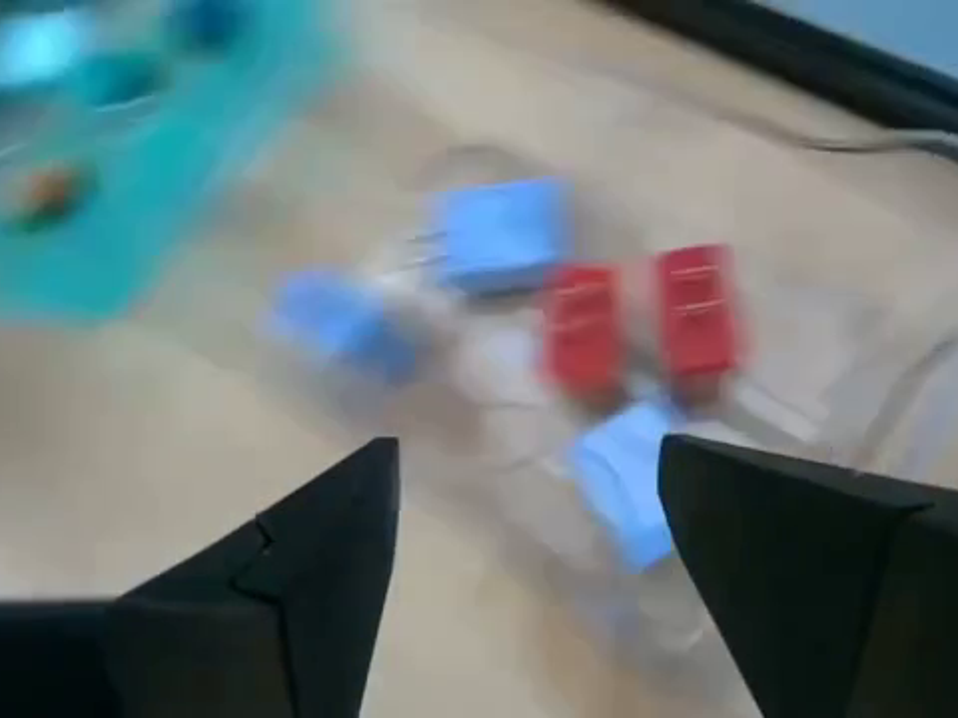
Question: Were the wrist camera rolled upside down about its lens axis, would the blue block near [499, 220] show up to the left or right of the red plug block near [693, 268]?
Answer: right

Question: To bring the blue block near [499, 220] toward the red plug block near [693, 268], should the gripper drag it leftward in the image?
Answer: no

